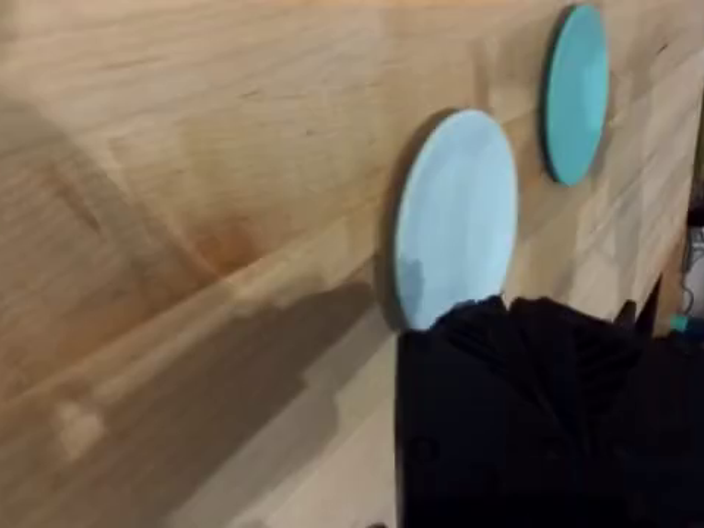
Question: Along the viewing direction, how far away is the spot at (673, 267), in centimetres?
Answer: 200.2 cm or so.

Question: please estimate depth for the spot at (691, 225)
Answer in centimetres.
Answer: The spot at (691, 225) sits about 122.8 cm away.

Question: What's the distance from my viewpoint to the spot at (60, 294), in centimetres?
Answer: About 12.5 cm.

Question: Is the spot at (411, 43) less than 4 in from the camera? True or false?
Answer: false

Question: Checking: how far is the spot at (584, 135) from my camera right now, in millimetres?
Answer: 374 mm from the camera.

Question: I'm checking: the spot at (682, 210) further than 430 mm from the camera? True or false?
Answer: true

